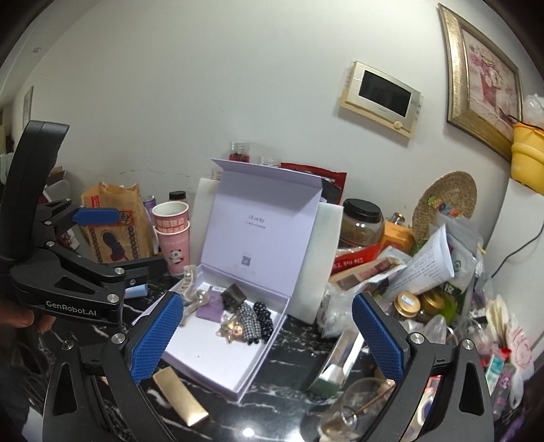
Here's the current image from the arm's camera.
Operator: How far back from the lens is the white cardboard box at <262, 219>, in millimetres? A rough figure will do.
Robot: 427
